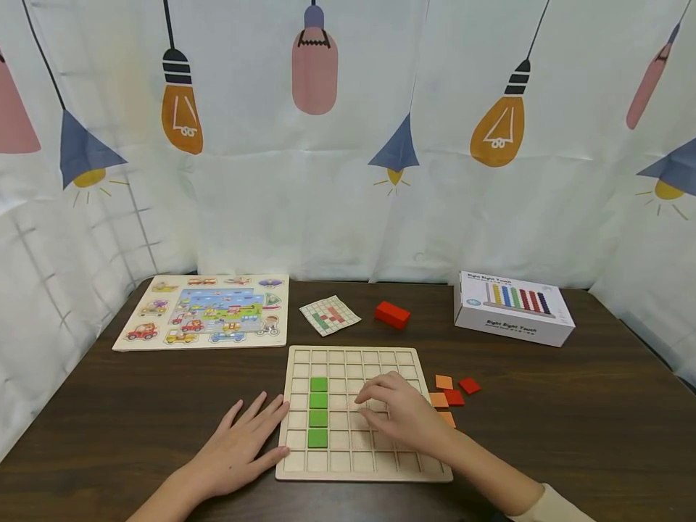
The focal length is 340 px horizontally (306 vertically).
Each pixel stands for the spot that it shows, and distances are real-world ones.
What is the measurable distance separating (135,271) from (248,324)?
0.30 m

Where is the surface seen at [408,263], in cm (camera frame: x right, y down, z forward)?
(13.6, 0.5, 77.9)

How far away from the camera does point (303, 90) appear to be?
21.33 inches

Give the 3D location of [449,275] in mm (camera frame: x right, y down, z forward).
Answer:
(235, 37, 804)

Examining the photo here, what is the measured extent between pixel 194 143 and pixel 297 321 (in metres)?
0.41

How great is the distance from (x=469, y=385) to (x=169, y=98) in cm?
71.2

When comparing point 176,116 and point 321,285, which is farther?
point 321,285

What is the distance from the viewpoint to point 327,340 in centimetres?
61.6

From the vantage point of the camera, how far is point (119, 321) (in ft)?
1.98

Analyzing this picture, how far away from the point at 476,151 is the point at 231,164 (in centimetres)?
42.8

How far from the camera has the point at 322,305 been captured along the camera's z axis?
693 mm

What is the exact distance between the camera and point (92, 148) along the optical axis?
530mm

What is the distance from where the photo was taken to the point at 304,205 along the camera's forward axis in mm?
679

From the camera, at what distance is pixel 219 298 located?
0.68 m

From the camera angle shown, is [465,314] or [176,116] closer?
[176,116]

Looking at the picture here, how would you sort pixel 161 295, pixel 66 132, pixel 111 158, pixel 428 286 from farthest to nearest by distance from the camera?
1. pixel 428 286
2. pixel 161 295
3. pixel 111 158
4. pixel 66 132

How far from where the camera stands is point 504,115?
561 millimetres

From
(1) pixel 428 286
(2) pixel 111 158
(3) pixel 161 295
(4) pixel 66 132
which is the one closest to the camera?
(4) pixel 66 132

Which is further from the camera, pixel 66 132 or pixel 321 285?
pixel 321 285

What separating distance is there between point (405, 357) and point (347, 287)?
0.23 meters

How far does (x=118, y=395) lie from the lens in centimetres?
48.2

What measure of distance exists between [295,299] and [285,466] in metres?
0.34

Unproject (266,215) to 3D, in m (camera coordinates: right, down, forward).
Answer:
(-0.168, -0.104, 0.682)
